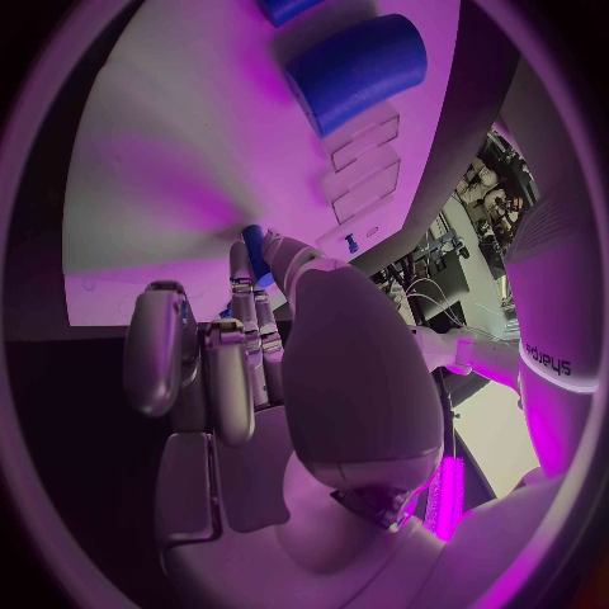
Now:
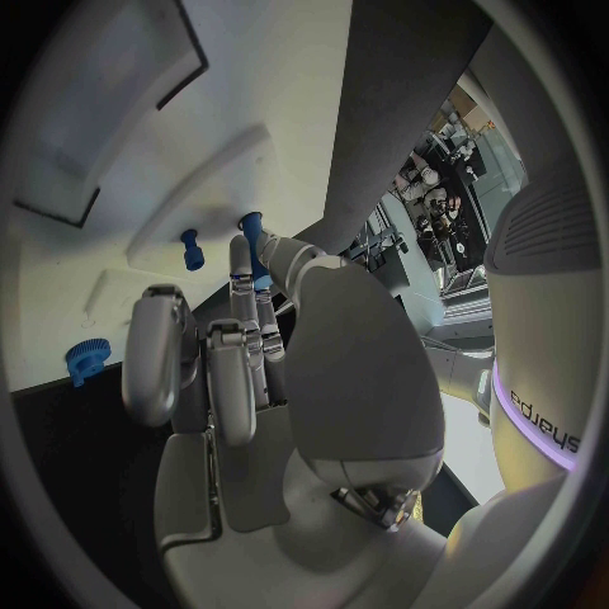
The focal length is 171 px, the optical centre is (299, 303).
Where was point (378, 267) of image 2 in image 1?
[438, 271]
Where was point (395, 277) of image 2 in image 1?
[454, 282]
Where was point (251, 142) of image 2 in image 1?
[385, 199]
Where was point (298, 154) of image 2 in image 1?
[398, 200]
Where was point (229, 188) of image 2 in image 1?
[371, 216]
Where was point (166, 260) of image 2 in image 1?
[330, 247]
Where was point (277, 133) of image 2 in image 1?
[393, 194]
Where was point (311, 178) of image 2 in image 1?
[400, 209]
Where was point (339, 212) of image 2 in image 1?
[410, 224]
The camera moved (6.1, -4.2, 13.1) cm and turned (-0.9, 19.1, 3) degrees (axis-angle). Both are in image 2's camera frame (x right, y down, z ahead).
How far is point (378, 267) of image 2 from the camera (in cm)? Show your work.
Same point in image 1: (438, 271)
Lens distortion: too large to triangulate
Estimated depth ≈ 137.4 cm
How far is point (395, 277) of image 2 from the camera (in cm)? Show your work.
Same point in image 1: (454, 282)
Lens distortion: too large to triangulate
Estimated depth ≈ 133.3 cm
